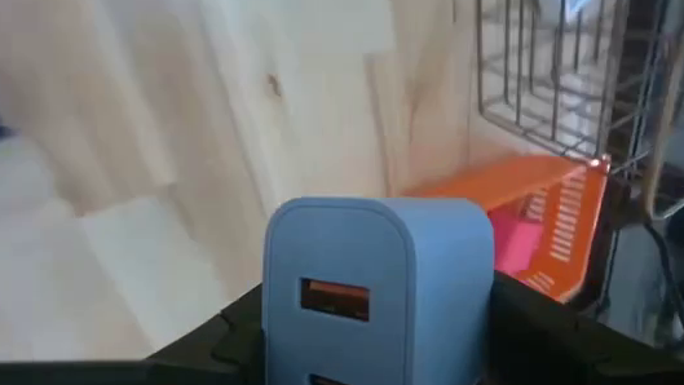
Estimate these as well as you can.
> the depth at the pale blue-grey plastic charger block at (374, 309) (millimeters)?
66 mm.
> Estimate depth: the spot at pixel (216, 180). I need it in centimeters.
20.3 cm.
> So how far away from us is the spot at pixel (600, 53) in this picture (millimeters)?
329 mm.
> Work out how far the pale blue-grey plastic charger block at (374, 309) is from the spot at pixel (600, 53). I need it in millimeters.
353 mm.
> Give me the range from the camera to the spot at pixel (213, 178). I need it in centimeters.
20.2 cm.
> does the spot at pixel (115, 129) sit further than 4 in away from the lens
Yes.
